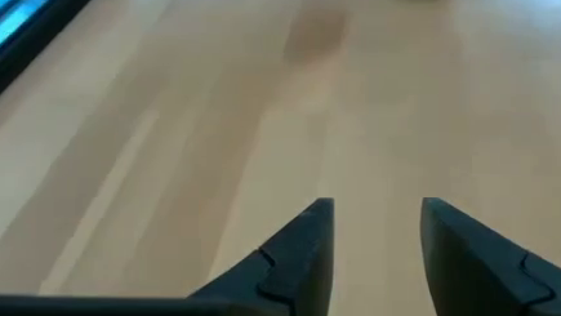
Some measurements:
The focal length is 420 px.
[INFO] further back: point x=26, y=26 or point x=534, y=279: Point x=26, y=26.
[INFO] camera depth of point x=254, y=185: 26.7 cm.
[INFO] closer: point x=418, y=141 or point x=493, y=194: Point x=493, y=194.
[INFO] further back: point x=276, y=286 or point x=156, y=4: Point x=156, y=4.
